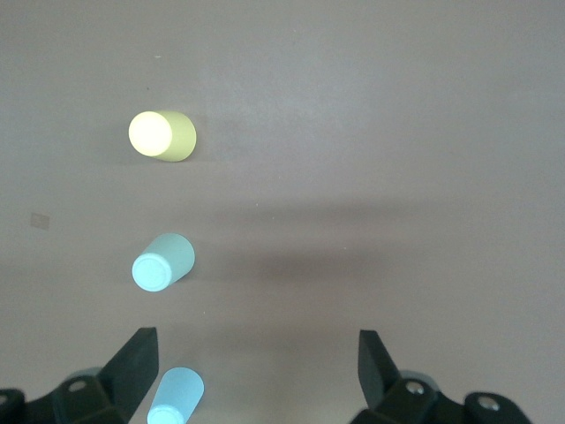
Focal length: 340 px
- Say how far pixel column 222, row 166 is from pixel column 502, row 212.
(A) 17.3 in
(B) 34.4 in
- A
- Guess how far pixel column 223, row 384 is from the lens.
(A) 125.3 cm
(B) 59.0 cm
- B
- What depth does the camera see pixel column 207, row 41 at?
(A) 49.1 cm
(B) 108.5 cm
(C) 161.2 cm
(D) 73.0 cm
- A
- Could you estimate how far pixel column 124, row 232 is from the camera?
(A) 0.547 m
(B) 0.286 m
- A
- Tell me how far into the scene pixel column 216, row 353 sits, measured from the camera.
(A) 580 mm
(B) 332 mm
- A
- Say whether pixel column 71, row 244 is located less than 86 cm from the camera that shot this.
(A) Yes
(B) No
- A
